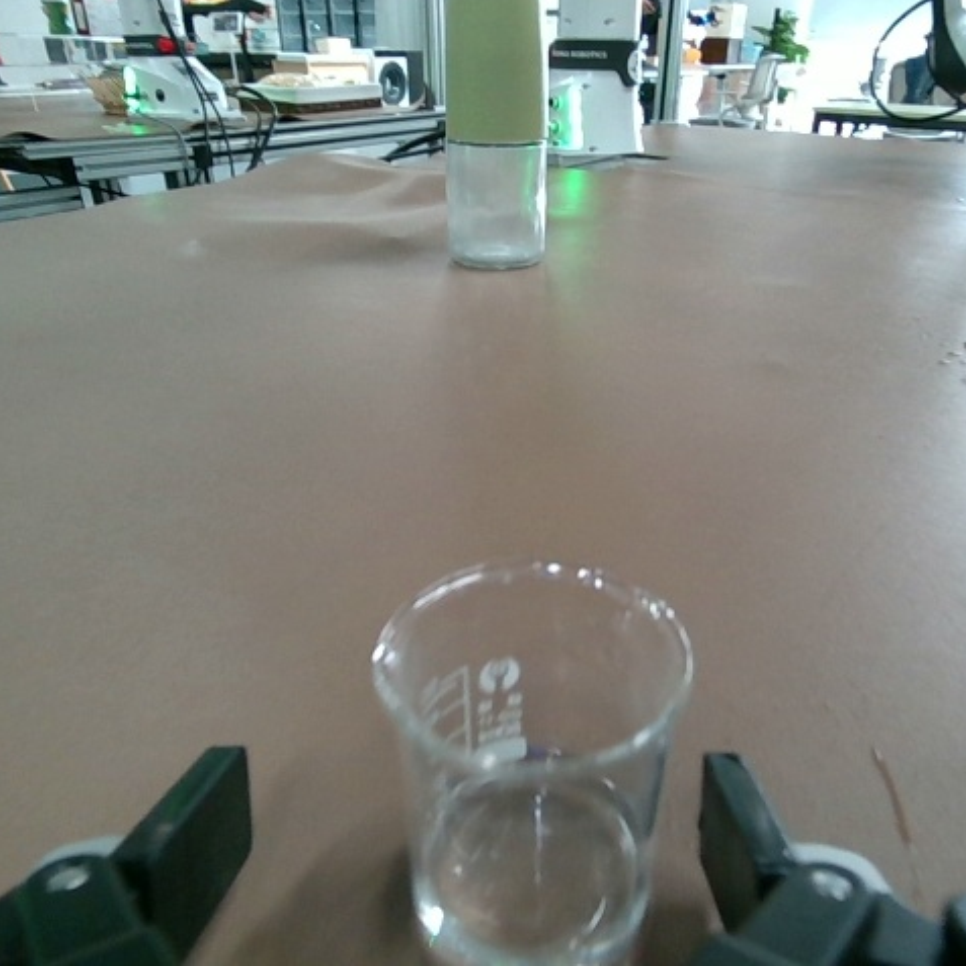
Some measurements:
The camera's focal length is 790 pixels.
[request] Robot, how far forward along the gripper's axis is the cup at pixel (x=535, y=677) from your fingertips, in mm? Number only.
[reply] 36
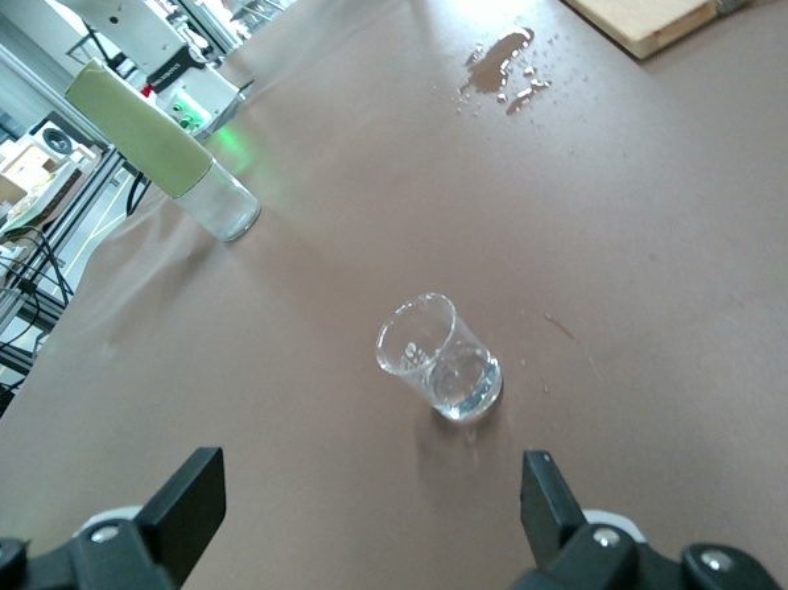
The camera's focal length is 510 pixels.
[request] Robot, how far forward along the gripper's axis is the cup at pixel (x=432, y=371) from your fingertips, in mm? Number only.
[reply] 89
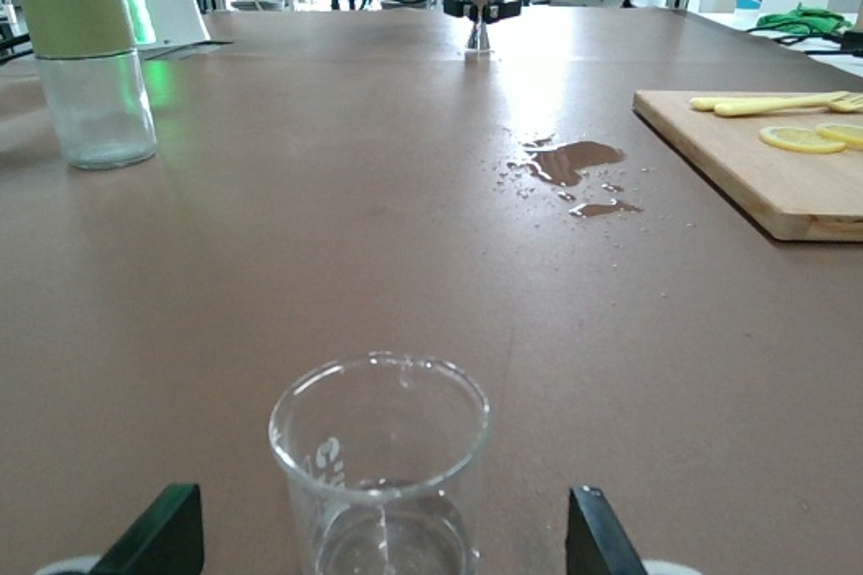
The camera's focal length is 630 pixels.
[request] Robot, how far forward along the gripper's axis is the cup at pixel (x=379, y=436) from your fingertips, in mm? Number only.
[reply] 13
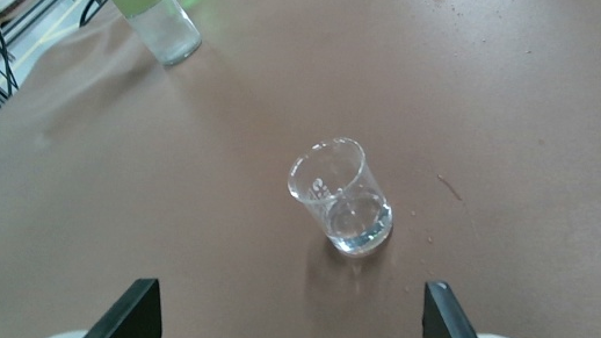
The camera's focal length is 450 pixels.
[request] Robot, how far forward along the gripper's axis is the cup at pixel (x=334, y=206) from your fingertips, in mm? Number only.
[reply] 89
